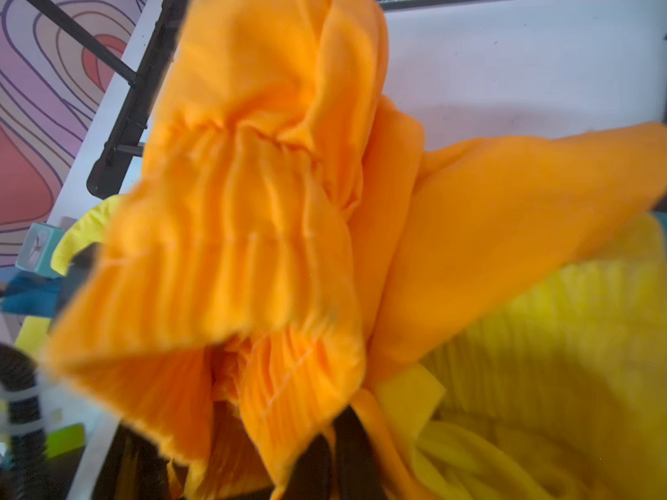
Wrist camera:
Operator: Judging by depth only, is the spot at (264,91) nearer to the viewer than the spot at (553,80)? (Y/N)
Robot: Y
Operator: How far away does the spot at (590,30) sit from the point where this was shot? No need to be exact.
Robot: Depth: 0.21 metres.
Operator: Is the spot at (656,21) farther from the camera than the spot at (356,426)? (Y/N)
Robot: Y
